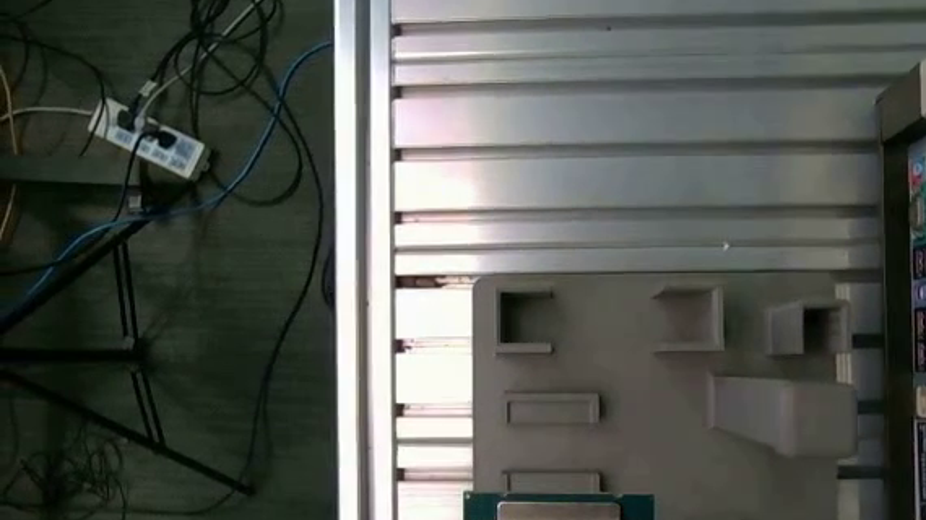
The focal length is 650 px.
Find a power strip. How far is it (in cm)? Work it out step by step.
Position in the image: (186, 158)
Edge pixels: (95, 114), (205, 166)
Size in pixels = sqrt((205 - 95)**2 + (166 - 114)**2) = 122 px
True size ~ 24.5 cm
Depth = focal length * true size / size in pixels = 650 * 24.5 / 122 = 130.5 cm
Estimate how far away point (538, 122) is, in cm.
40.0
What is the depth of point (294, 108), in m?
1.269
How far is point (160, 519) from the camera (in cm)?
126.8
